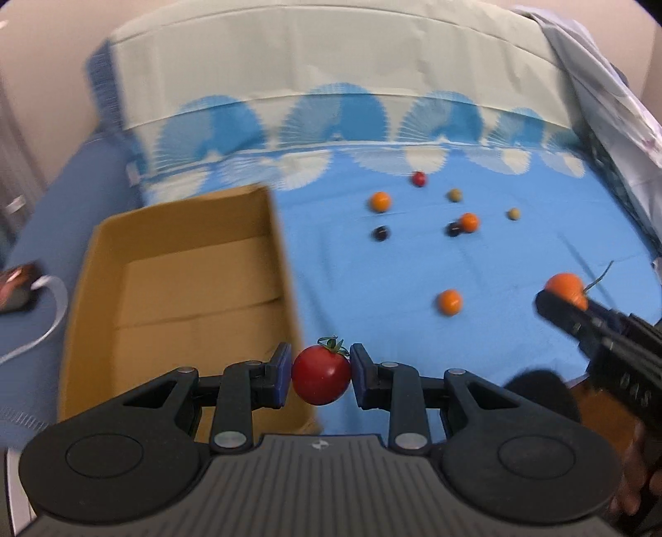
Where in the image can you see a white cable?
(62, 300)

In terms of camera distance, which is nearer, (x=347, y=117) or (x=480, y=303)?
(x=480, y=303)

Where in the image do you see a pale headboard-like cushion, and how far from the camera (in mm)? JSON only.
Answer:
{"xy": [331, 70], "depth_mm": 567}

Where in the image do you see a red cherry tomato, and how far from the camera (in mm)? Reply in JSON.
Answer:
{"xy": [322, 380], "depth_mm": 132}

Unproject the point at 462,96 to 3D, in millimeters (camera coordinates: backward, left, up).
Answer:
(-639, -362, 467)

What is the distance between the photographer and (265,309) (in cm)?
41.3

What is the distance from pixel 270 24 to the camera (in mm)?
474

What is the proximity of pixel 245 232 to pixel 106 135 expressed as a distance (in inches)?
18.52

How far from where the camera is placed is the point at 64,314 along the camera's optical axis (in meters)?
0.280

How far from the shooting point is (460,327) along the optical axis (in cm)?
41.7

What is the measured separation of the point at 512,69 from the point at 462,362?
31.60 inches

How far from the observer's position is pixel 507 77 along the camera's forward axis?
1.998ft

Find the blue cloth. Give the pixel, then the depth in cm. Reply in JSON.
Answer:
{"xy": [517, 269], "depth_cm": 48.0}

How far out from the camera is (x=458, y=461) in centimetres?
5.0

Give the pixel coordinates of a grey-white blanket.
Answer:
(612,91)

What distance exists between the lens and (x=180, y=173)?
0.641 metres

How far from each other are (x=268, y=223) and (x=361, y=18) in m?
0.510

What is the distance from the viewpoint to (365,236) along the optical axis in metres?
0.528

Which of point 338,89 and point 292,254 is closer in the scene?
point 292,254

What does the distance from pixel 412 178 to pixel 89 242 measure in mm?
624

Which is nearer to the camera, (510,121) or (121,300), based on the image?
(121,300)

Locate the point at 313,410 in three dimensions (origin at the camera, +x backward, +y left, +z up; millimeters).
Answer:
(-239, 8, -112)

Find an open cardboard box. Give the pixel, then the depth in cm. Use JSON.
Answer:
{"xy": [182, 289], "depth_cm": 43.0}
